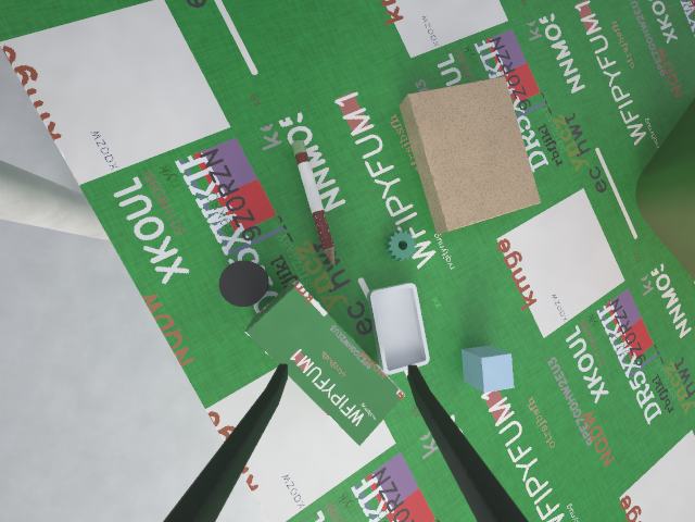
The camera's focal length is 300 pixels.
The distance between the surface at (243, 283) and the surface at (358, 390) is 12 centimeters.
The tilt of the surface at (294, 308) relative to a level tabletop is 0 degrees.
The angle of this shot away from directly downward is 13 degrees.
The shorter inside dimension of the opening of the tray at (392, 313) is 4 centimeters.
